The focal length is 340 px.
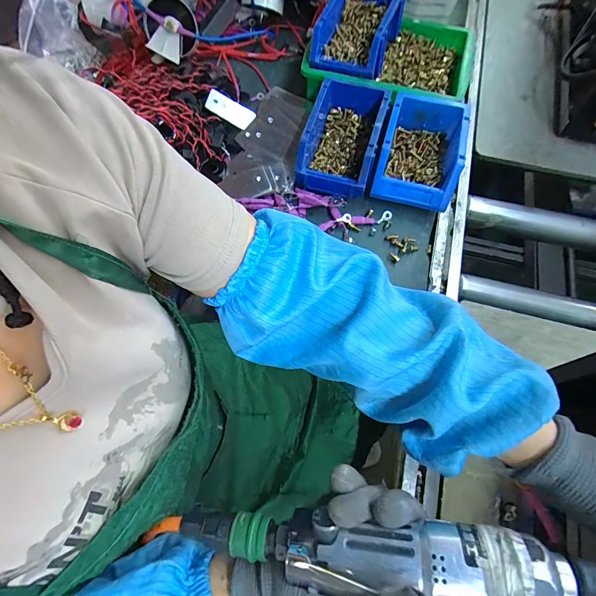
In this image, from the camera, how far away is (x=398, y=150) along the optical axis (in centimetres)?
53.1

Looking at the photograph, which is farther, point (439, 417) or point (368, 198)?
point (368, 198)

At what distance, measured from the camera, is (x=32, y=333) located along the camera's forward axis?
0.175 metres

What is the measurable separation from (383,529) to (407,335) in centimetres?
12.2

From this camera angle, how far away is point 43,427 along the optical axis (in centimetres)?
18.5

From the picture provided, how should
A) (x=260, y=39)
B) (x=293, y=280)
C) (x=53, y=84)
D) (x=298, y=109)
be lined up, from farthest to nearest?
(x=260, y=39)
(x=298, y=109)
(x=293, y=280)
(x=53, y=84)

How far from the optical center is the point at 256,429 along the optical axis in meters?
0.436

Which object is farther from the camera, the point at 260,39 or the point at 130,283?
the point at 260,39

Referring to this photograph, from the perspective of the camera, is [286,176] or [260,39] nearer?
[286,176]

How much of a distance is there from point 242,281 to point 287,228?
1.99 inches

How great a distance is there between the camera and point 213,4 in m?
0.603

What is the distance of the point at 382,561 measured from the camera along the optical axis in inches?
7.64

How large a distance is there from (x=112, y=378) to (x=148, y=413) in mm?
41

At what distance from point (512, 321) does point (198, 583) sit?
44.5 centimetres

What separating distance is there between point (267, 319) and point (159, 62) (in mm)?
553

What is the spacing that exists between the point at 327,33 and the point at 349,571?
2.167 ft

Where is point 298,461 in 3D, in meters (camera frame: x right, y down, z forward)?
(0.000, 0.220, 0.462)

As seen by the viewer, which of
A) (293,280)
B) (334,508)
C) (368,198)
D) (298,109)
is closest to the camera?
(334,508)

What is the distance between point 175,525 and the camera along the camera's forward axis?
242 millimetres

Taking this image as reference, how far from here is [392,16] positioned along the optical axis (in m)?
0.558

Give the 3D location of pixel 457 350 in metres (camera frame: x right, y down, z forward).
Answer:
(0.106, 0.035, 0.228)

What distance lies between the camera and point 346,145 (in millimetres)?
529

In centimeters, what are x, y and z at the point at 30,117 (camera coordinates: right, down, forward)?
(-12.9, -8.7, 16.6)
